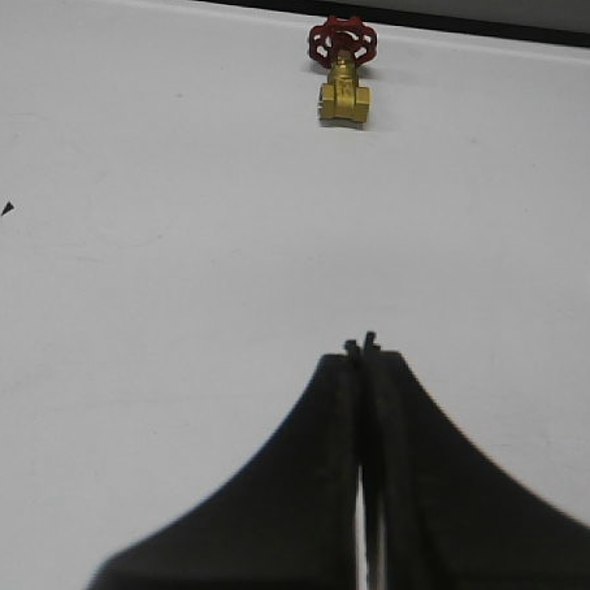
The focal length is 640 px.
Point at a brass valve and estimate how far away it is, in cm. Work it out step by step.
Location: (343, 44)
Endpoints: (335, 117), (345, 19)
Span in the image = sqrt((345 - 335)^2 + (117 - 19)^2) = 99 px
Actual span: about 7.3 cm
Distance from the camera = focal length * actual span / span in the image = 640 * 7.3 / 99 = 47.2 cm
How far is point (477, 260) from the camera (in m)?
0.408
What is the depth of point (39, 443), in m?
0.297
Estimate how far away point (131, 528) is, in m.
0.282
